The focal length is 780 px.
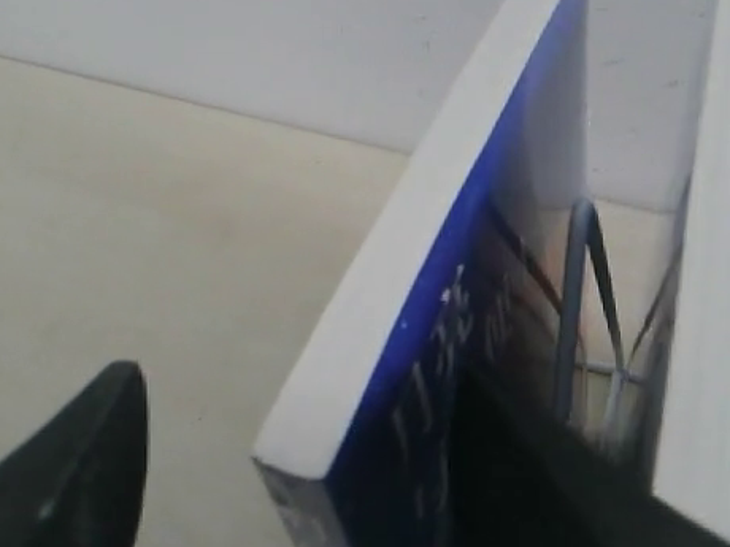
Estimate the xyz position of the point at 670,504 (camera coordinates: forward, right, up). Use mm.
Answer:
(91, 33, -25)

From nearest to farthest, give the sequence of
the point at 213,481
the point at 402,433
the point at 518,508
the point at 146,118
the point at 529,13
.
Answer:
the point at 518,508 < the point at 402,433 < the point at 529,13 < the point at 213,481 < the point at 146,118

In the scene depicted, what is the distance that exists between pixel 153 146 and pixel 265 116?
0.079 m

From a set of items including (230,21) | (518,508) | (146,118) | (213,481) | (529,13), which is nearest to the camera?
(518,508)

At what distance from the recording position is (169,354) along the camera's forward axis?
0.388 meters

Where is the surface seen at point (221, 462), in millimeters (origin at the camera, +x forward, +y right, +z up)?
(343, -62, -81)

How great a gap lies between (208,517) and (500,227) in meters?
0.224

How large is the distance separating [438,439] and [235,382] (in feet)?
0.816

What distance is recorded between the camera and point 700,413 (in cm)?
9.9

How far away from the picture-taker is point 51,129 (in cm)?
54.8

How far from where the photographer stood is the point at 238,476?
337mm

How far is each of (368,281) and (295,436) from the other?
0.092 ft

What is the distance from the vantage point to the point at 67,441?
9.0 centimetres

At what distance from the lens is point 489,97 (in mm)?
148

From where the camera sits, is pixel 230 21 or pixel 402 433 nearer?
pixel 402 433

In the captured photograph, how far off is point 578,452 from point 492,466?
0.041ft

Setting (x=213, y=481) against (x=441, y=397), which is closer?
(x=441, y=397)

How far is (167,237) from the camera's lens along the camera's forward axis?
44.9 centimetres

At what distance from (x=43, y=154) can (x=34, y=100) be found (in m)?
0.080

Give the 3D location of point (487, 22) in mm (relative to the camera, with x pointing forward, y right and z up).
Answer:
(376, 59, 121)

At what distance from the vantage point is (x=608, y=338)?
0.360 m

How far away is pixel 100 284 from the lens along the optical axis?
429mm
